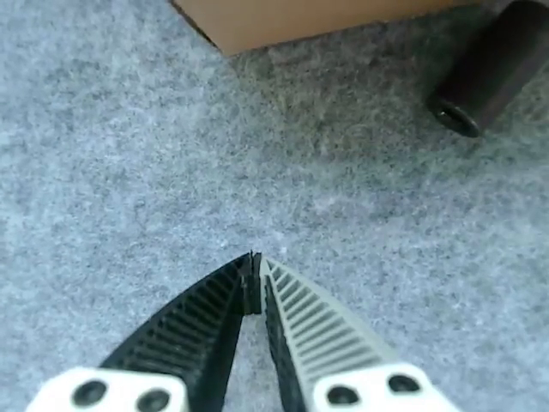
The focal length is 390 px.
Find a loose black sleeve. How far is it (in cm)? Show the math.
Position in the image: (488, 75)
Endpoints: (471, 44), (521, 89)
Apparent size = sqrt((521 - 471)**2 + (89 - 44)**2) = 67 px
Physical size ~ 1.8 cm
Depth = focal length * physical size / apparent size = 390 * 1.8 / 67 = 10.5 cm
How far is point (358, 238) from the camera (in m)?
0.12
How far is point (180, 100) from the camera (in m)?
0.12
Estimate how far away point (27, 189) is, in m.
0.13
